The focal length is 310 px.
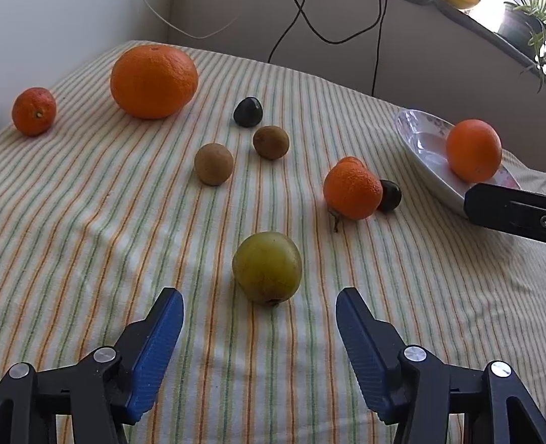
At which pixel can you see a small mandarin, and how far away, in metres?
(34, 111), 0.167 metres

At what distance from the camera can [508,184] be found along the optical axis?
27.1cm

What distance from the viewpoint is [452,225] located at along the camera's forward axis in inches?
8.94

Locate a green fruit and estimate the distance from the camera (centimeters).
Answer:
(266, 266), 13.0 centimeters

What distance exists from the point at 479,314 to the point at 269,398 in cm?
15.0

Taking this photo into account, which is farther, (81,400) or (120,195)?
(120,195)

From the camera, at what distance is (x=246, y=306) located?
0.454ft

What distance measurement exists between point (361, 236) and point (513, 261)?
0.542 feet

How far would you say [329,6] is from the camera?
436mm

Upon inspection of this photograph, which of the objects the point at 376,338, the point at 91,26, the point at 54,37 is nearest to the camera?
the point at 376,338

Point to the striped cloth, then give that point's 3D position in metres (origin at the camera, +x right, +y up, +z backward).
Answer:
(64, 240), at (-0.105, -0.010, -0.131)

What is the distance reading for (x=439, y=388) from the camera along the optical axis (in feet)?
0.194

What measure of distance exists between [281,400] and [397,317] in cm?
7.9

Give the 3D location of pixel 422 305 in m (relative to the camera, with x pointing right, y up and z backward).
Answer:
(0.088, -0.049, -0.164)

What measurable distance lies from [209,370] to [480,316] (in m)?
0.173

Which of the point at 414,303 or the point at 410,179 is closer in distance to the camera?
the point at 414,303

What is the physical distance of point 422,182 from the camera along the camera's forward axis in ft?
0.850

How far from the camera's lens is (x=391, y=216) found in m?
0.213

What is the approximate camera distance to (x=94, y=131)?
19.6 cm

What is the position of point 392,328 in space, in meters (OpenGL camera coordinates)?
(0.037, -0.033, -0.087)

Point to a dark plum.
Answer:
[389, 195]
